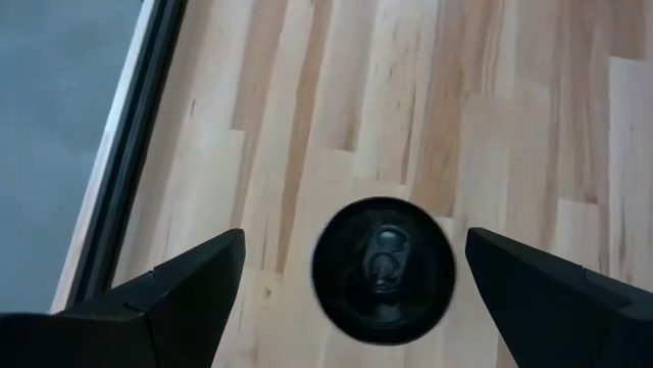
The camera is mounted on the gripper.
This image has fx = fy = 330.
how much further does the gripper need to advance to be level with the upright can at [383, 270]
5 millimeters
